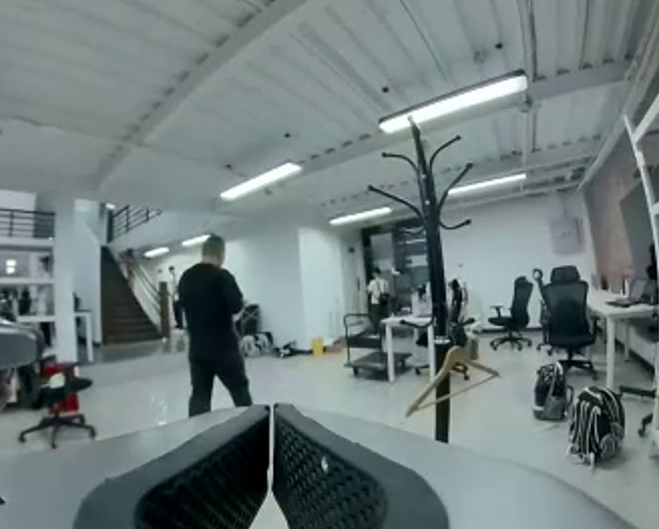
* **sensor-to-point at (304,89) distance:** 2.44 meters
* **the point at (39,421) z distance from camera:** 1.90 meters
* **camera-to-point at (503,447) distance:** 1.91 meters
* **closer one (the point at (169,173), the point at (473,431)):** the point at (473,431)
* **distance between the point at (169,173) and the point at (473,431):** 4.44 meters
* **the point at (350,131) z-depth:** 3.30 meters
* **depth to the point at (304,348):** 5.37 meters
